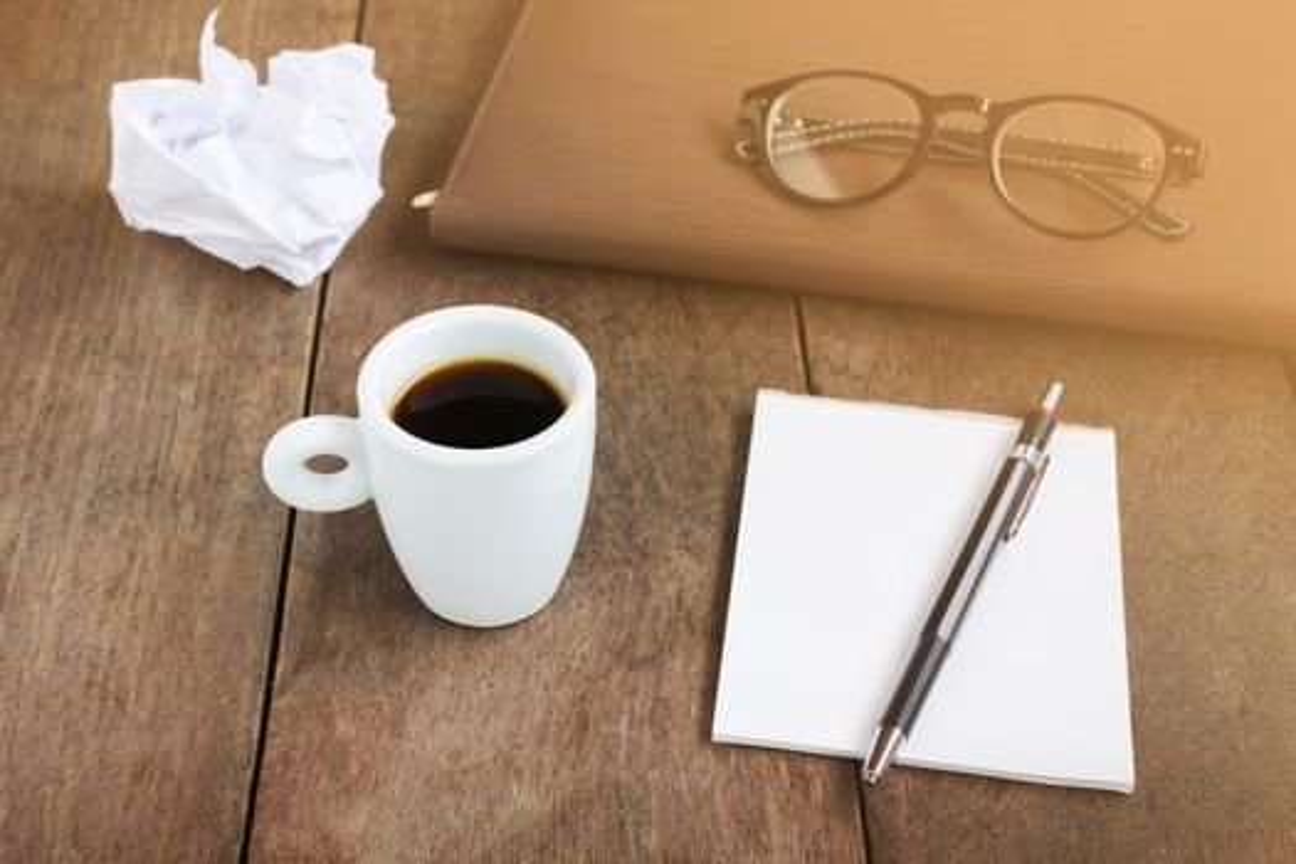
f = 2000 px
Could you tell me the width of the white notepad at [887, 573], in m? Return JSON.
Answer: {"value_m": 0.100}
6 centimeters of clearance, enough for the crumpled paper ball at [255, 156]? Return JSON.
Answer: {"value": false}
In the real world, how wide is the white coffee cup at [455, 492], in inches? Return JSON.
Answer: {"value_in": 2.7}
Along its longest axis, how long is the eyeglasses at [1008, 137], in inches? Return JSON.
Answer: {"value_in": 5.7}
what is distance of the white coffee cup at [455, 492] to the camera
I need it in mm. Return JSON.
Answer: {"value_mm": 480}
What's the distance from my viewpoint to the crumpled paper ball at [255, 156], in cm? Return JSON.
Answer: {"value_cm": 59.8}
